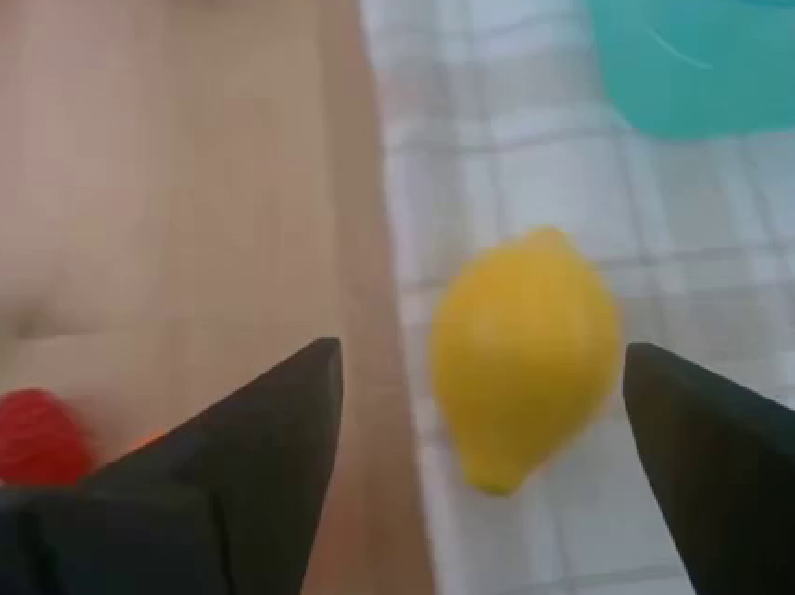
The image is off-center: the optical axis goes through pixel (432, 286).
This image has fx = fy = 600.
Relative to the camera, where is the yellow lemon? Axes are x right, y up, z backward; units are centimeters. (2.1, -0.9, -12.3)
